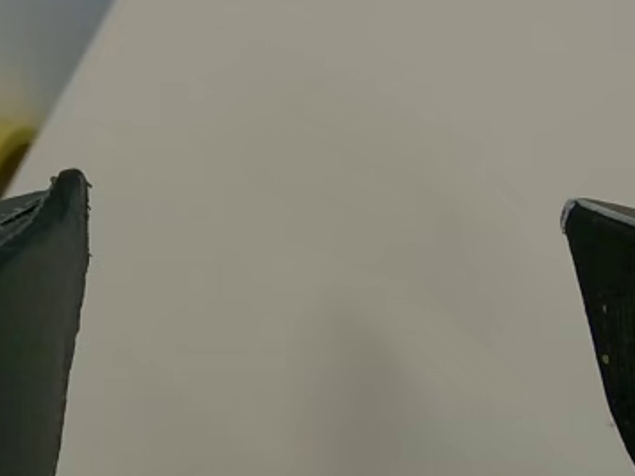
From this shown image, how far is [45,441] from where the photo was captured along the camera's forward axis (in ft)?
0.246

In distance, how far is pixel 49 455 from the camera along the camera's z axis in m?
0.076

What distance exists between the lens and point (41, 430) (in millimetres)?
74

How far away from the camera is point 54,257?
8.0 centimetres

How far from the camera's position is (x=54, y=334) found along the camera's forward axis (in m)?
0.079

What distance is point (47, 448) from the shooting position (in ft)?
0.248
